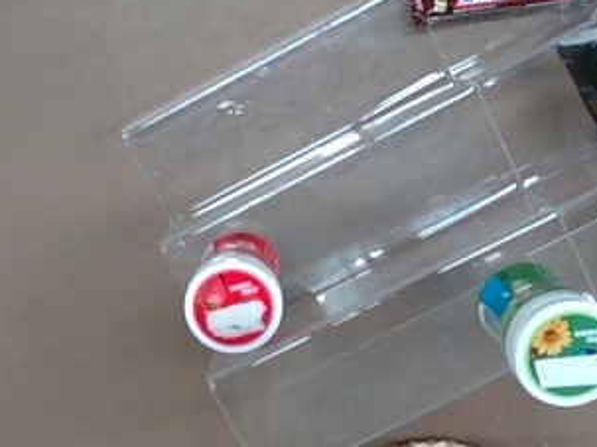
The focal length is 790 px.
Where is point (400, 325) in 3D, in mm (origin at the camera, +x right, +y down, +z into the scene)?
(69, 69, 532)

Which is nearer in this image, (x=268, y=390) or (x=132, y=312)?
(x=268, y=390)

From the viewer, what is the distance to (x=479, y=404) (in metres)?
0.619

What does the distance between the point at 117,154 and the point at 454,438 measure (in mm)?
343

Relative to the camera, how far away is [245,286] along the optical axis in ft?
1.334

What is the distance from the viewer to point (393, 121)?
57.2 cm

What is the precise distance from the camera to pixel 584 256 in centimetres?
49.7

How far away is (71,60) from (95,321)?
0.653ft

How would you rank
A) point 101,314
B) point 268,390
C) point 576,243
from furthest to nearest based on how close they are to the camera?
point 101,314 → point 268,390 → point 576,243

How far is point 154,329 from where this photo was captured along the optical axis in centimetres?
60.6

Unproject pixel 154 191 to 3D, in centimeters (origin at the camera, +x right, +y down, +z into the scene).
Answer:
(-10.7, -2.4, 58.3)

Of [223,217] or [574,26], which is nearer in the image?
[574,26]

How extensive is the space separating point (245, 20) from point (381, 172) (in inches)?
5.87

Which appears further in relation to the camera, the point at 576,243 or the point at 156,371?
the point at 156,371

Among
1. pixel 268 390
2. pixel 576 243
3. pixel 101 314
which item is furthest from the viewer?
pixel 101 314

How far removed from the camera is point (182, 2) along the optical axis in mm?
559

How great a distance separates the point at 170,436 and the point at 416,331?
0.746ft

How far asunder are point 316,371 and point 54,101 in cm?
27.2

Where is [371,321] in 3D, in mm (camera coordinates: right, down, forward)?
(53, 71, 569)

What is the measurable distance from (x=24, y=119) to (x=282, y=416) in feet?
0.933

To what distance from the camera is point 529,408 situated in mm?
618

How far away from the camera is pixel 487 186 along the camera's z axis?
0.585 meters

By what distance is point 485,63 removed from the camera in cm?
56.4
